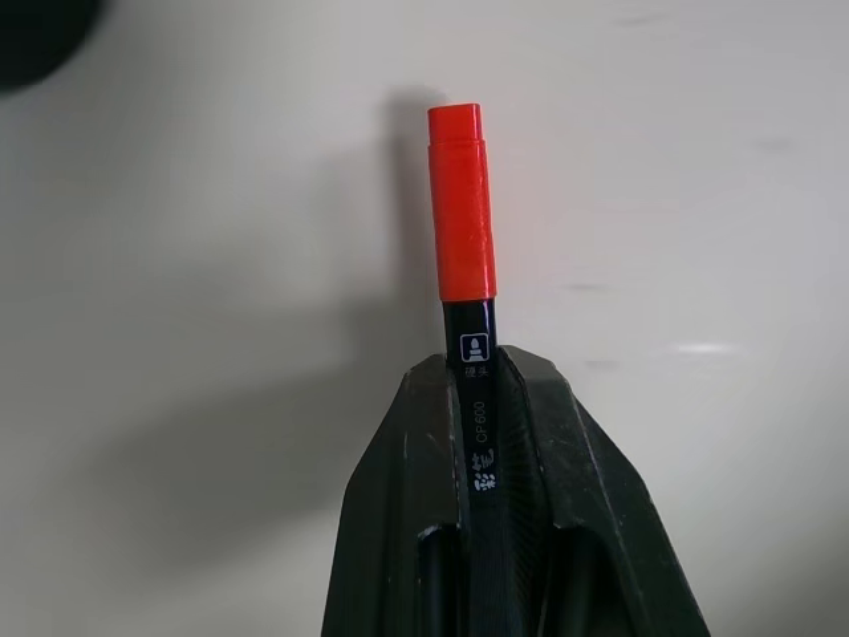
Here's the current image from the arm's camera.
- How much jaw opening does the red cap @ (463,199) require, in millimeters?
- 10 millimeters
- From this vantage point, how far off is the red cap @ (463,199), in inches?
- 3.6 inches
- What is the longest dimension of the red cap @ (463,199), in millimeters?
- 34 millimeters
